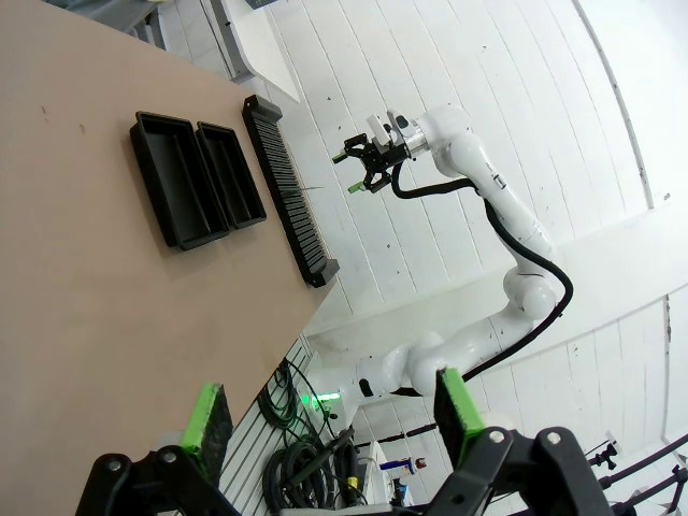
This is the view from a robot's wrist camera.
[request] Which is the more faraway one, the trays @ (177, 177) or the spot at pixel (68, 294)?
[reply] the trays @ (177, 177)
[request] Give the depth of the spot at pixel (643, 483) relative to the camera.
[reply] 205.3 cm
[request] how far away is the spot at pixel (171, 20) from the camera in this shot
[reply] 206.4 cm
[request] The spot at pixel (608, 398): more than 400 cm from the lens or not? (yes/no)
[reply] no
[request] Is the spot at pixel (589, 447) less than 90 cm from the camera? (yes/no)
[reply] no
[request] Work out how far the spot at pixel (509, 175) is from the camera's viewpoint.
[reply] 191.7 cm
